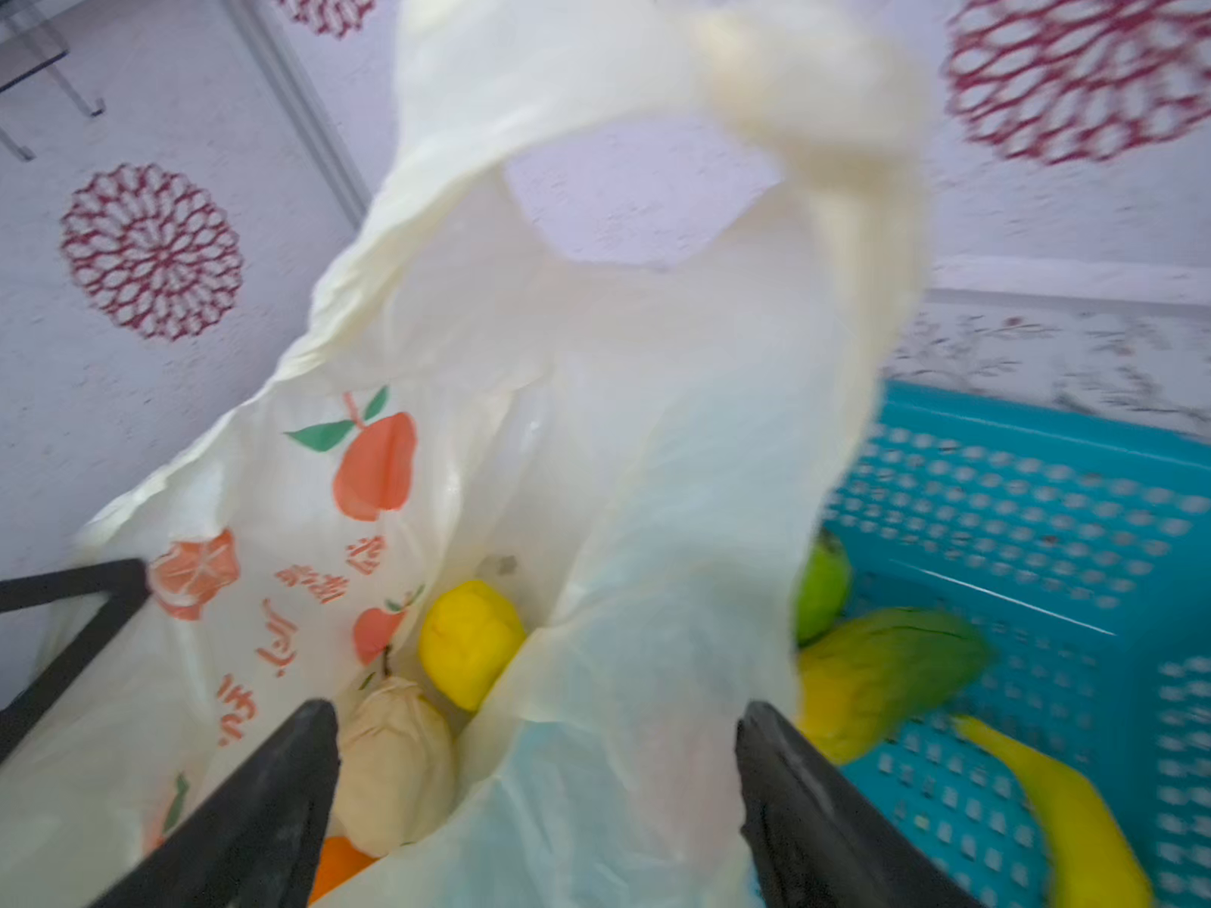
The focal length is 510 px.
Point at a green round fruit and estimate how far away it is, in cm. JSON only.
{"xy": [828, 569], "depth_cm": 26.4}
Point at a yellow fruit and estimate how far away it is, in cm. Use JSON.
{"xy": [470, 638], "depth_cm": 30.2}
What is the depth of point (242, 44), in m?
0.575
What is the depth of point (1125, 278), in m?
0.379
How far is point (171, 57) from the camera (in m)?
0.524
